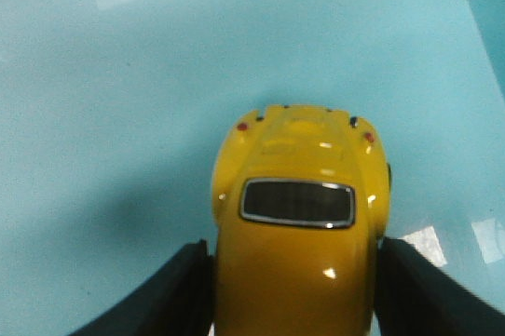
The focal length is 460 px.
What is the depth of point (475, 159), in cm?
17.9
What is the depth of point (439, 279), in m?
0.094
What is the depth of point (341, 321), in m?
0.103
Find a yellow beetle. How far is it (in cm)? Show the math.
Position in the image: (302, 181)
Opposite edges: (216, 255), (374, 260)
Span in the image = √((374 - 216)² + (260 - 255)²) = 158 px
Actual span ≈ 3.8 cm
Distance from the camera = focal length · actual span / span in the image = 460 · 3.8 / 158 = 11.1 cm
